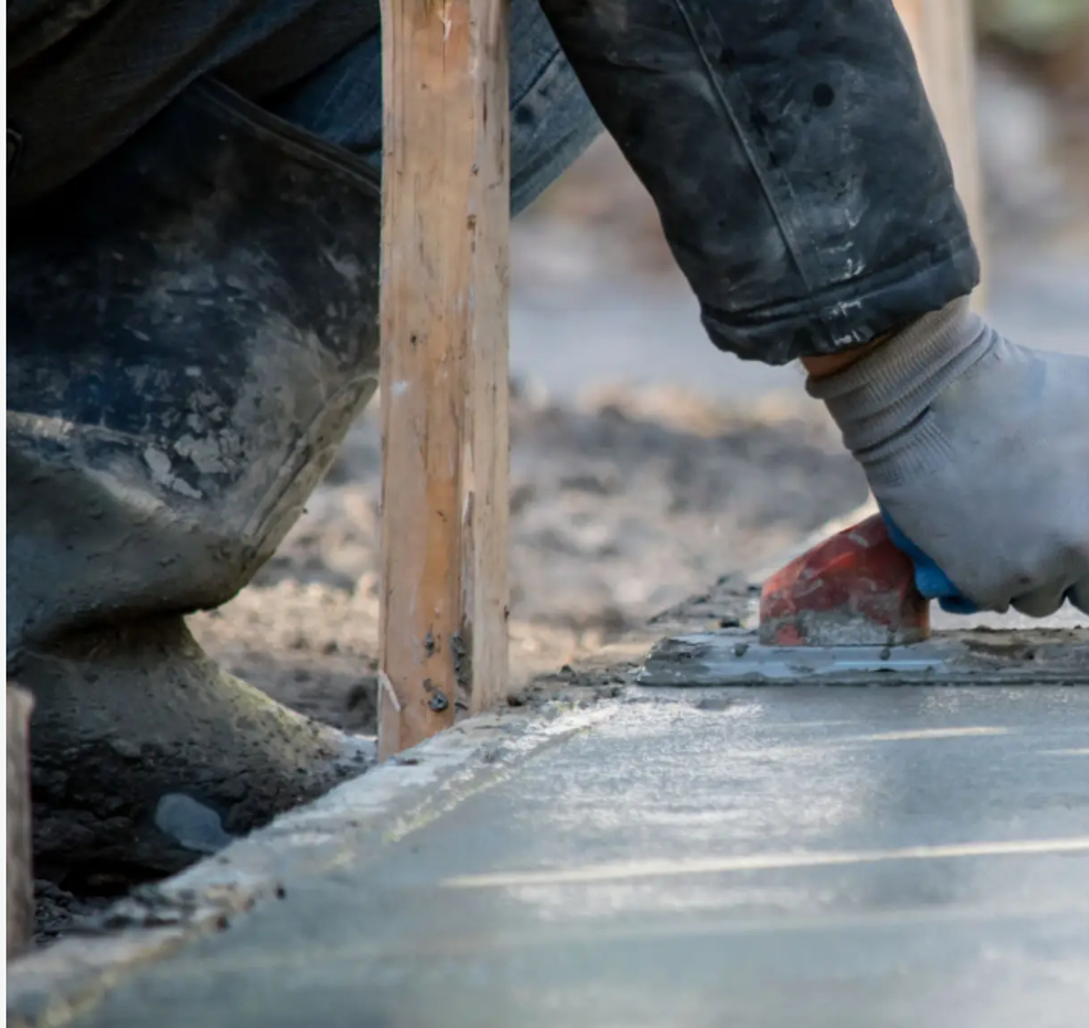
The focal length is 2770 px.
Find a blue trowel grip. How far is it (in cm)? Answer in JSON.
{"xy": [929, 574], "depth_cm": 134.6}
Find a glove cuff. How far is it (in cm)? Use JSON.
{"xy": [902, 381], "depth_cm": 130.5}
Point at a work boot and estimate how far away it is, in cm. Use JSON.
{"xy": [172, 468], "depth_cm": 135.1}
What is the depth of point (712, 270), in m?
1.263
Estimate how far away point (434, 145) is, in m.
1.251
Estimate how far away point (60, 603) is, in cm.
132.8
